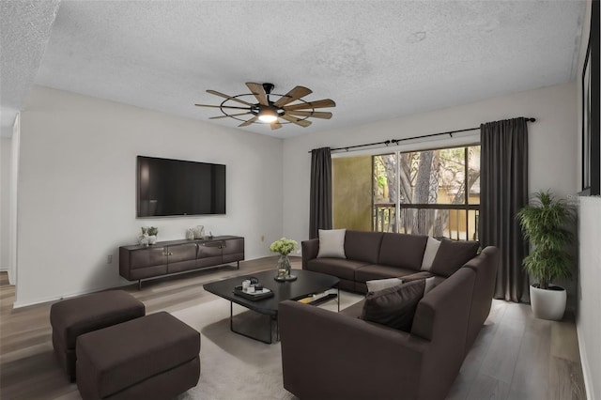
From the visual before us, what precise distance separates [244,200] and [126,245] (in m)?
2.28

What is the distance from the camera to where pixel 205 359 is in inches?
96.8

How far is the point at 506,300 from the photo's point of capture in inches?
156

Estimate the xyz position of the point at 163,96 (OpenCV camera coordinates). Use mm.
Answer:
(-1820, -1382, 4188)

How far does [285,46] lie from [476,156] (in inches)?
136

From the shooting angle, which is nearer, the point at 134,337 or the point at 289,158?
the point at 134,337

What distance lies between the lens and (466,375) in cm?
222

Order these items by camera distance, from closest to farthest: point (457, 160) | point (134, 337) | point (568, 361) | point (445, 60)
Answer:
1. point (134, 337)
2. point (568, 361)
3. point (445, 60)
4. point (457, 160)

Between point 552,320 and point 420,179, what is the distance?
2.72m

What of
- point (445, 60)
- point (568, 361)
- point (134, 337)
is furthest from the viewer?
point (445, 60)

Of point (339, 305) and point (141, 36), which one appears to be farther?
point (339, 305)

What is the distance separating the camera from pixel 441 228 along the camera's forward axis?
5105 mm

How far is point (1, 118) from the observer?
13.7 ft

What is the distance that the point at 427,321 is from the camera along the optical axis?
1502mm

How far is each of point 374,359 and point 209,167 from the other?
4659mm

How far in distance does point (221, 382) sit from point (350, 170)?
16.4 ft

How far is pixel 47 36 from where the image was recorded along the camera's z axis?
225 cm

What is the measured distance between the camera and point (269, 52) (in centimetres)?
292

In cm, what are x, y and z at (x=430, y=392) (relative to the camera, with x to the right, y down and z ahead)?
(65, 97, 158)

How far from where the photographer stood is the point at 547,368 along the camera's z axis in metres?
2.32

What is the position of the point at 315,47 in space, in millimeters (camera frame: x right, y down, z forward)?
(131, -1378, 2838)

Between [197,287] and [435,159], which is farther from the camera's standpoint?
[435,159]

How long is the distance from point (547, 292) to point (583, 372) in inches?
47.1
